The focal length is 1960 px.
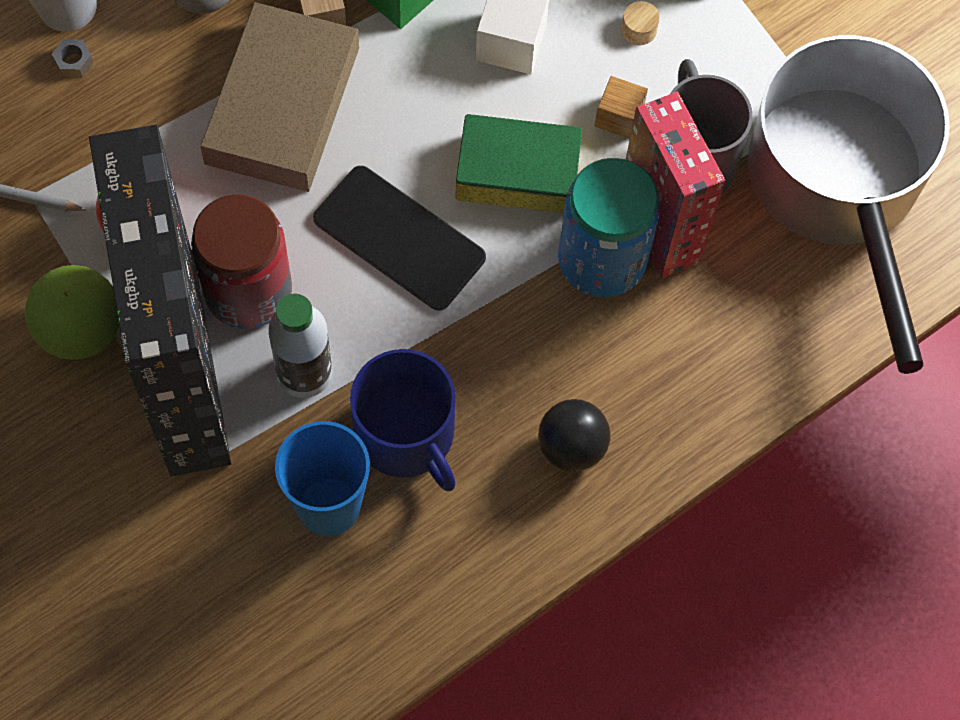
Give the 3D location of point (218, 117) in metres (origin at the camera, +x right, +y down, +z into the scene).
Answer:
(-0.242, -0.225, 1.816)

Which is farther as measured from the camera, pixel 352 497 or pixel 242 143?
pixel 242 143

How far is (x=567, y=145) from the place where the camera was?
1811 mm

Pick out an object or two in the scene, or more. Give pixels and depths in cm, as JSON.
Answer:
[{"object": "block", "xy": [619, 106], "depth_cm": 183.1}, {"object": "box", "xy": [676, 180], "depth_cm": 165.4}]

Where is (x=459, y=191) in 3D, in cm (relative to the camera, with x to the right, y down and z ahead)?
(-1.9, -15.6, 181.2)

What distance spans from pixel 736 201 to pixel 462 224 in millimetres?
259

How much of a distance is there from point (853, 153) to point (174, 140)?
0.642 metres

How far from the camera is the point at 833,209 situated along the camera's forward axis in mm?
1757

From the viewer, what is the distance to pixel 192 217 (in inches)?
71.64

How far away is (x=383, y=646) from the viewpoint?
5.507 feet

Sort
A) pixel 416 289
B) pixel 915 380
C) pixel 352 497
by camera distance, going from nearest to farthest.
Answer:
pixel 352 497 → pixel 416 289 → pixel 915 380

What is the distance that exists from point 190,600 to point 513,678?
2.224 ft

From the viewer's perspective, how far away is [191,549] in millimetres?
1705

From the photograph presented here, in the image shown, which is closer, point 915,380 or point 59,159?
point 59,159

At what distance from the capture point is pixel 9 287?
5.876 ft

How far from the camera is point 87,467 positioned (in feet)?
5.677

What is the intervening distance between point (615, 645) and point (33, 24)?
0.972 meters

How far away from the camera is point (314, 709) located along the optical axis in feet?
5.438
